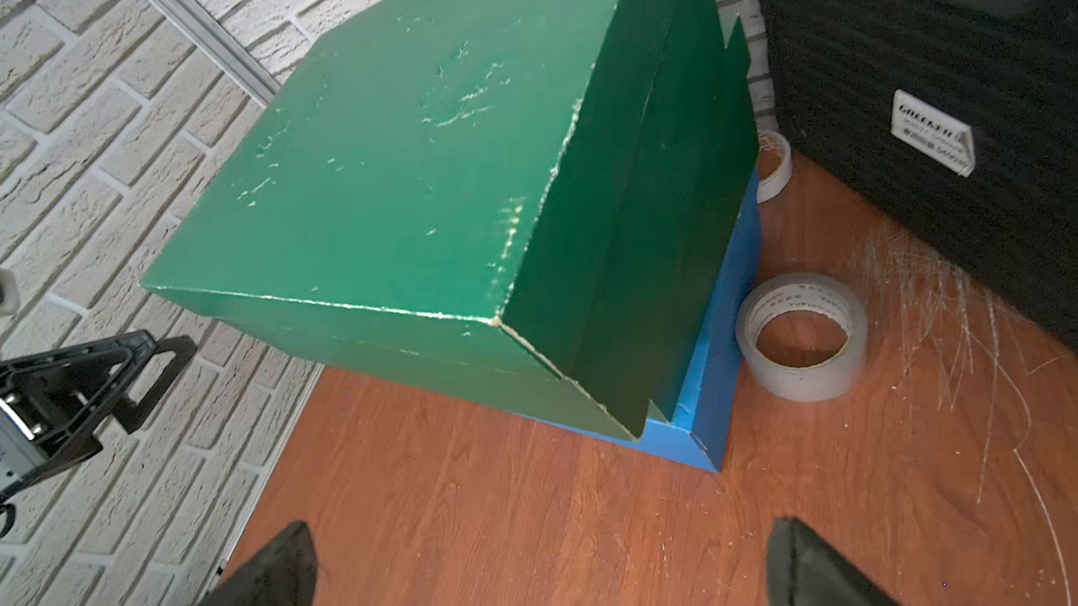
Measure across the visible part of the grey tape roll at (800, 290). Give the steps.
Physical size ≈ 10.6 cm
Edges: (795, 400), (807, 272)
Size in the image = √((807 − 795)² + (400 − 272)²) = 129 px
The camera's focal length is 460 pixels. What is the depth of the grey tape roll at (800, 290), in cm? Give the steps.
Distance = focal length × physical size / size in the image = 460 × 10.6 / 129 = 37.8 cm
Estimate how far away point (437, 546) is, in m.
0.509
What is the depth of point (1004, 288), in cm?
34.0
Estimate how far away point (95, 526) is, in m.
0.610
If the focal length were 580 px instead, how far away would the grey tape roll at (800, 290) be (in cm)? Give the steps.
Distance = focal length × physical size / size in the image = 580 × 10.6 / 129 = 47.7 cm
